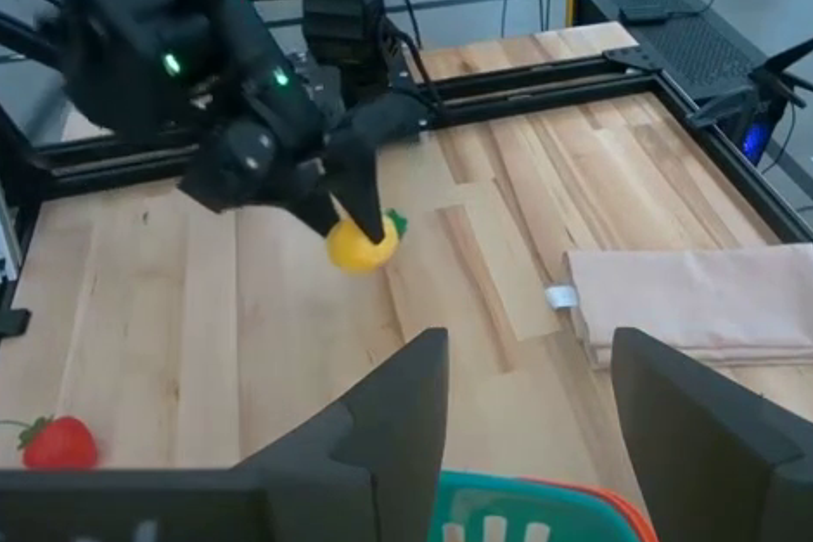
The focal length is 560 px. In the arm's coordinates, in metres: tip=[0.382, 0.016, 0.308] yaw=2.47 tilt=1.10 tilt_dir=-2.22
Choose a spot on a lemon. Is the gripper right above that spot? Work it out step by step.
Lemon: at (357, 255)
Where the gripper would land: below the picture
Error right in the picture ≈ -0.124 m
Error up in the picture ≈ 0.245 m
Picture right, in the arm's axes = (cos(yaw), sin(yaw)) = (cos(2.47), sin(2.47)) = (-0.783, 0.622)
Picture up, in the arm's axes = (-sin(yaw), cos(yaw)) = (-0.622, -0.783)
Move = error right * picture right + error up * picture up = -0.124 * (-0.783, 0.622) + 0.245 * (-0.622, -0.783) = (-0.055, -0.269) m
Goal = tip + move = (0.382, 0.016) + (-0.055, -0.269) = (0.327, -0.253) m
Length of the move = sqrt((-0.055)^2 + (-0.269)^2) = 0.275 m
Lined up (within 0.02 m)? 0.275 >= 0.02, so no
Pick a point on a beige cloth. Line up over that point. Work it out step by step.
Beige cloth: at (744, 307)
Where the gripper would land: below the picture
Error right in the picture ≈ 0.210 m
Error up in the picture ≈ 0.239 m
Picture right, in the arm's axes = (cos(yaw), sin(yaw)) = (cos(2.47), sin(2.47)) = (-0.783, 0.622)
Picture up, in the arm's axes = (-sin(yaw), cos(yaw)) = (-0.622, -0.783)
Move = error right * picture right + error up * picture up = 0.210 * (-0.783, 0.622) + 0.239 * (-0.622, -0.783) = (-0.313, -0.057) m
Goal = tip + move = (0.382, 0.016) + (-0.313, -0.057) = (0.069, -0.041) m
Length of the move = sqrt((-0.313)^2 + (-0.057)^2) = 0.318 m
Lined up to begin with (within 0.02 m)? 0.318 >= 0.02, so no
